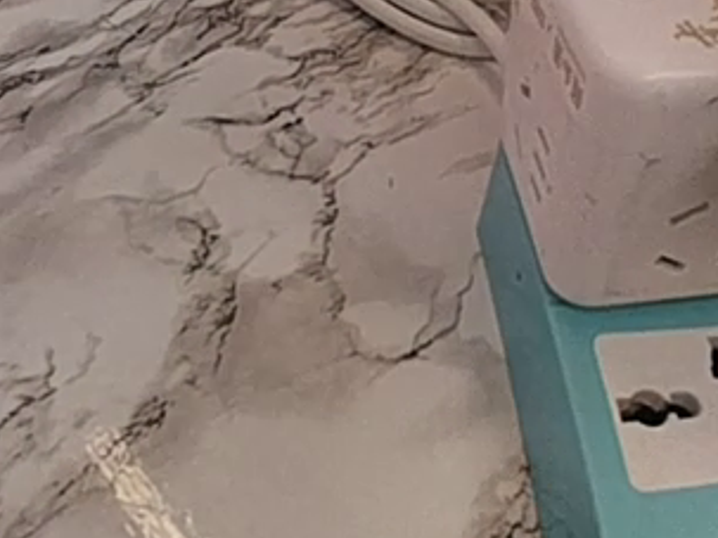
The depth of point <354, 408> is 17.3 centimeters.
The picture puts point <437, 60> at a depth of 25.8 centimeters.
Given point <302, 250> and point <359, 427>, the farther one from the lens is point <302, 250>.
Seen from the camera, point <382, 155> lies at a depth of 22.6 centimeters.
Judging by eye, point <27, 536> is 14.8 centimeters from the camera.
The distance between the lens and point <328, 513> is 15.7 centimeters.
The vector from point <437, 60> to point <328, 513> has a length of 15.9 centimeters.
